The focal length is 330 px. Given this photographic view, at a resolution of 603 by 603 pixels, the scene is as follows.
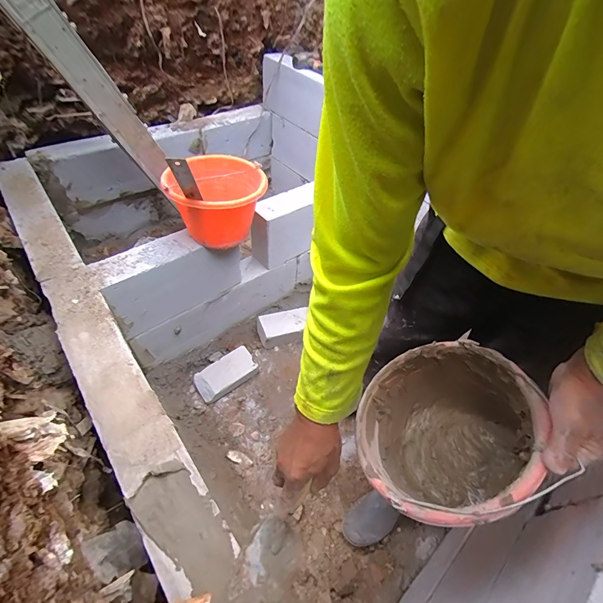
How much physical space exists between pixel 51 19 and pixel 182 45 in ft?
2.699

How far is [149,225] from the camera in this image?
5.048 feet

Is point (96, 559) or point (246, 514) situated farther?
point (246, 514)

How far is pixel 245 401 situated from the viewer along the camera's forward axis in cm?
109.4

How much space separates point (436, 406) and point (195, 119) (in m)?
1.525

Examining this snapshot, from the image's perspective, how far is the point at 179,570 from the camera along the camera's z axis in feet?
1.446

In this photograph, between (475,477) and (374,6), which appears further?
(475,477)

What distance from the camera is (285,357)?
120.2 centimetres

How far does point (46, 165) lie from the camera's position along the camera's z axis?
1.155m

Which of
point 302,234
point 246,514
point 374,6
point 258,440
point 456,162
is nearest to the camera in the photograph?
point 374,6

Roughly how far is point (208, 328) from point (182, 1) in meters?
1.248

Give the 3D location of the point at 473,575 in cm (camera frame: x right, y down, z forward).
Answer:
(27.1, 43.1, 52.3)

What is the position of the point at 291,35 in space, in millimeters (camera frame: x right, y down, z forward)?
(-46, -1181, 1472)

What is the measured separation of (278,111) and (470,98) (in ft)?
5.253

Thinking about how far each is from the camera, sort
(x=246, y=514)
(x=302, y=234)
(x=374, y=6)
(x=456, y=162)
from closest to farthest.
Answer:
1. (x=374, y=6)
2. (x=456, y=162)
3. (x=246, y=514)
4. (x=302, y=234)

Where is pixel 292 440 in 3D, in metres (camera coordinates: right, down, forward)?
(-0.012, 0.179, 0.427)

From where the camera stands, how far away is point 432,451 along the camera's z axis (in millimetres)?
528

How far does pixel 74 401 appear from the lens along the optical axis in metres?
0.753

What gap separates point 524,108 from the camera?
0.605 ft

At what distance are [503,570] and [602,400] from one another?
0.301 metres

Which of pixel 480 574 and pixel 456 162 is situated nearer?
pixel 456 162

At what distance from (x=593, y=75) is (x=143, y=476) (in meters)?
0.634

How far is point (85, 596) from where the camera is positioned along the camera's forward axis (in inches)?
17.31
